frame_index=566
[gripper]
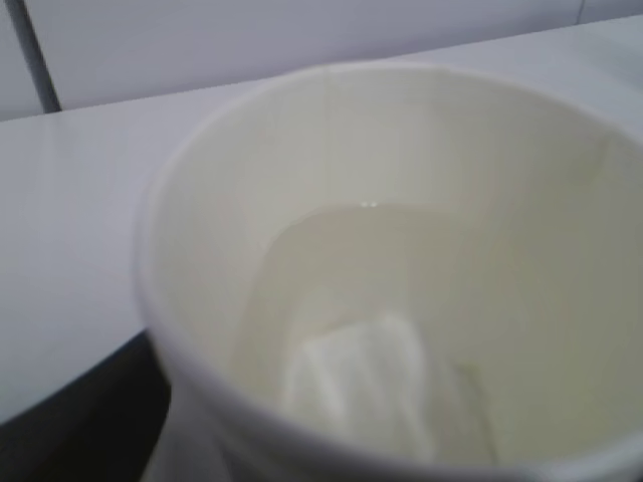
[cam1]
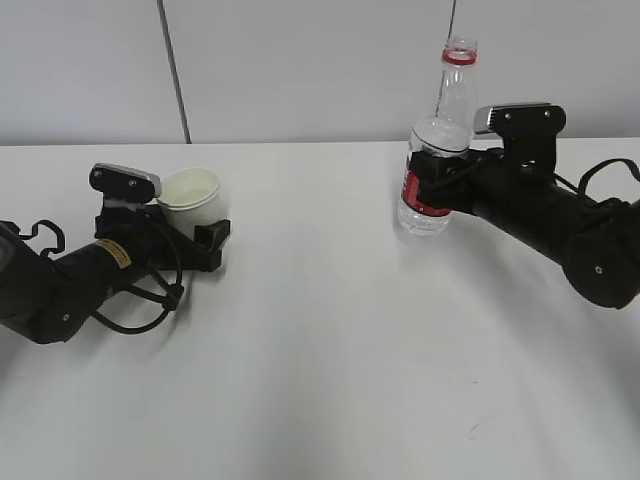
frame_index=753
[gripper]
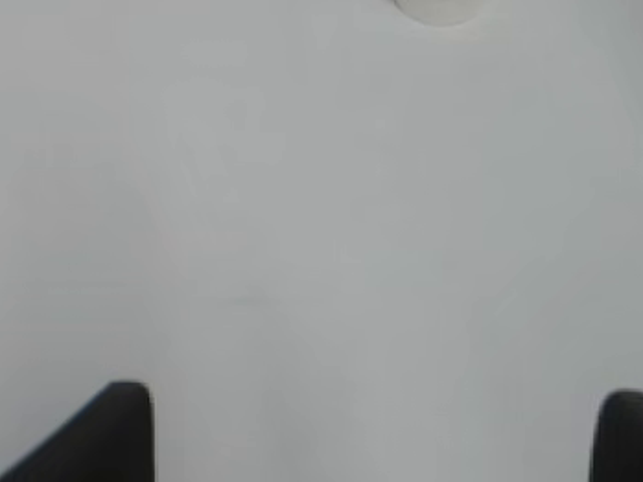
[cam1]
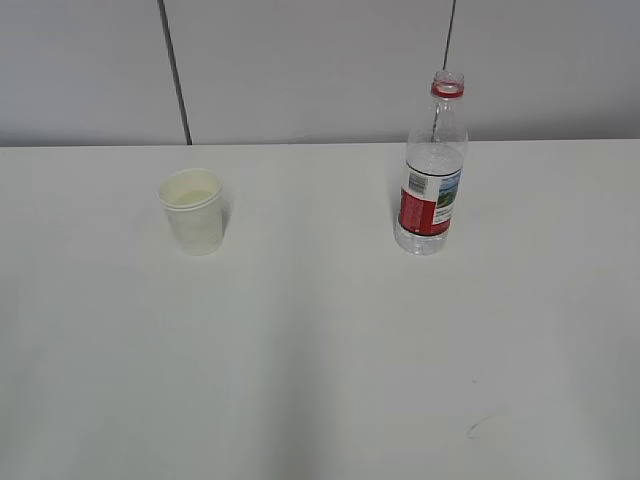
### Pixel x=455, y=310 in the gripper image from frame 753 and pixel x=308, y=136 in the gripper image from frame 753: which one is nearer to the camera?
Pixel x=455, y=310 in the gripper image from frame 753.

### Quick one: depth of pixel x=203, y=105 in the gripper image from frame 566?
About 26.7 cm.

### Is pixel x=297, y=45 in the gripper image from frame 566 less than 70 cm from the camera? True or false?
True.

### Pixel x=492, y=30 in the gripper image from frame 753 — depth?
About 51.1 cm.

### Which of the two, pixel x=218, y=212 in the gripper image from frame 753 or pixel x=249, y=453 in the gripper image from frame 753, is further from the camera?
Pixel x=218, y=212 in the gripper image from frame 753.

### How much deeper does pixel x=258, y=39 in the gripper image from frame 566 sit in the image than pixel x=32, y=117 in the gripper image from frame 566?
About 4.0 cm.

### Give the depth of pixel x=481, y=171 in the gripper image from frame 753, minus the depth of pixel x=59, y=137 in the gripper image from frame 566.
21.0 cm.

